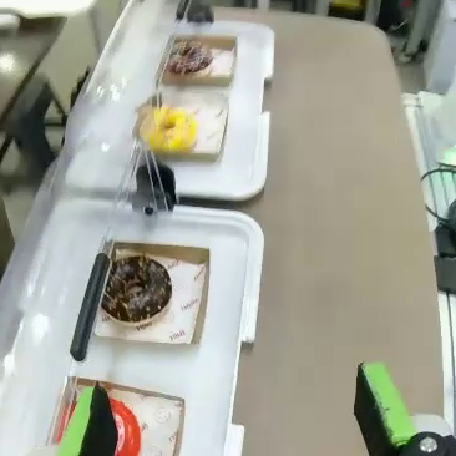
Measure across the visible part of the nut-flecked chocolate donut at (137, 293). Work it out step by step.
True size ~ 8.9 cm
Edge pixels: (129, 323), (147, 257)
Size in the image = sqrt((147 - 129)**2 + (323 - 257)**2) = 68 px
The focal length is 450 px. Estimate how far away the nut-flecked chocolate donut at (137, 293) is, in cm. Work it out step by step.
Depth = focal length * true size / size in the image = 450 * 8.9 / 68 = 58.9 cm
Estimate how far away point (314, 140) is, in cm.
73.2
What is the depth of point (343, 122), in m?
0.744
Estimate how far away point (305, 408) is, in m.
0.513
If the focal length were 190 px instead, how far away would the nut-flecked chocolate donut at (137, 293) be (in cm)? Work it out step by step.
Depth = focal length * true size / size in the image = 190 * 8.9 / 68 = 24.9 cm
